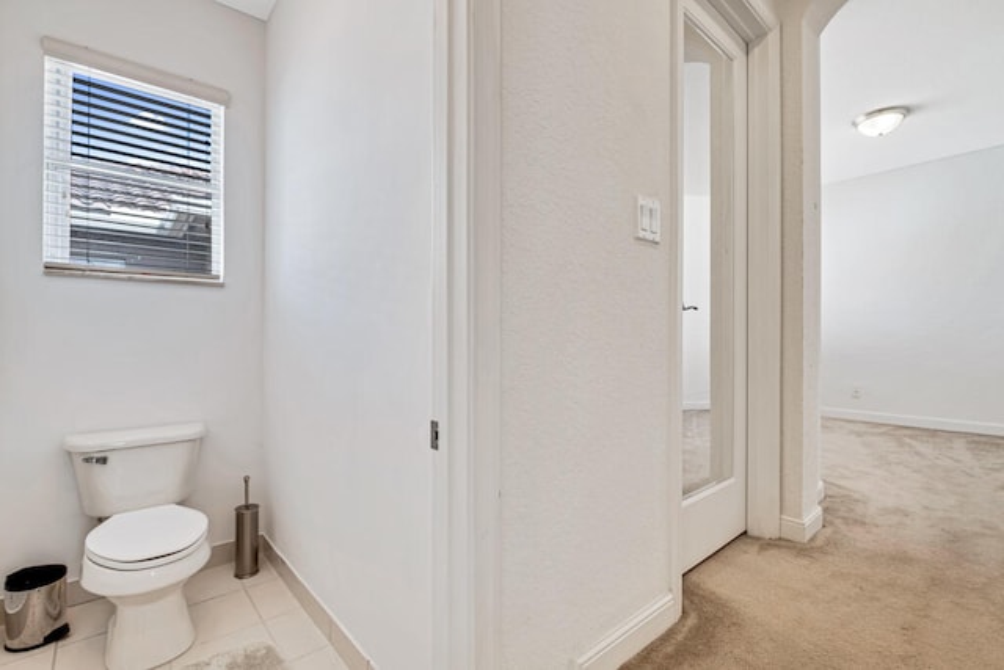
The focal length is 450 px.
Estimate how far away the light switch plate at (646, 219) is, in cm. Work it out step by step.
Opposite edges: (648, 197), (648, 242)
Real size ≈ 13.4 cm
Size in pixels = 242 - 197 = 45 px
Depth = focal length * real size / size in pixels = 450 * 13.4 / 45 = 134.0 cm
